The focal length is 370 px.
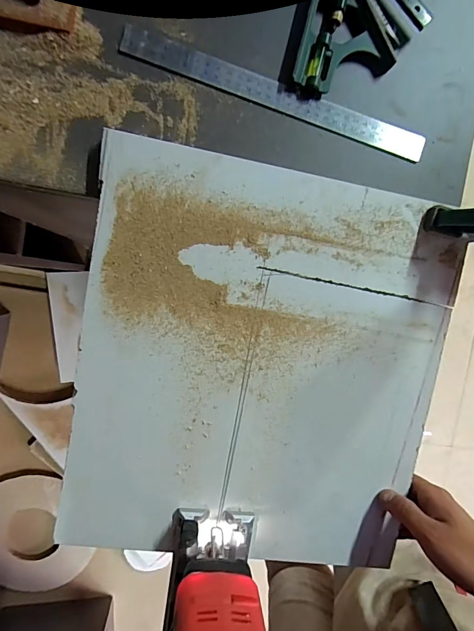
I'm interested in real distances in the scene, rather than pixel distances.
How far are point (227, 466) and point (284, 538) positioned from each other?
10.5 cm

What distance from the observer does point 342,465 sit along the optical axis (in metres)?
0.39

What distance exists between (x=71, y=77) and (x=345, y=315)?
0.34 m

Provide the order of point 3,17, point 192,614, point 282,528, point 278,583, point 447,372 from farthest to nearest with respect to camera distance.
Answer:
1. point 447,372
2. point 278,583
3. point 282,528
4. point 3,17
5. point 192,614

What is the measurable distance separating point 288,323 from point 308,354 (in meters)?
0.04

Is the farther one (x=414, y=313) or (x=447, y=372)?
(x=447, y=372)

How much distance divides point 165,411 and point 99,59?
1.089 feet

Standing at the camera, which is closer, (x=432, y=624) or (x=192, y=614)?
(x=192, y=614)

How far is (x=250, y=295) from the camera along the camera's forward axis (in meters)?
0.35

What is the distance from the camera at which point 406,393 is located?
38.6cm

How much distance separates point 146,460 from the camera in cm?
36.1

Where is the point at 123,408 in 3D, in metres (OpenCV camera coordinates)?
(-0.109, 0.089, 0.352)

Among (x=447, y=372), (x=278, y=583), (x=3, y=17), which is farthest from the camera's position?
(x=447, y=372)

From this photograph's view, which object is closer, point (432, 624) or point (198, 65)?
point (198, 65)

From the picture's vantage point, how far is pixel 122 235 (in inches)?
13.12

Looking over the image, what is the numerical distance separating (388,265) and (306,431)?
18.8cm

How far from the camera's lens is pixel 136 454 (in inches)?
14.08

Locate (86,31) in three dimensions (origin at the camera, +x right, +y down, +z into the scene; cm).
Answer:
(-13.4, -25.4, 32.9)

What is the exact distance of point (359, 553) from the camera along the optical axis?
403mm

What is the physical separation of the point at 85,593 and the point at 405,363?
1.28 meters

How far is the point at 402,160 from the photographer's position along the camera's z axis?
0.37 m

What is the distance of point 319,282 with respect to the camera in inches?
14.22

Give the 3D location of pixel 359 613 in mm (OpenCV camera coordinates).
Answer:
(155, 378, 466)
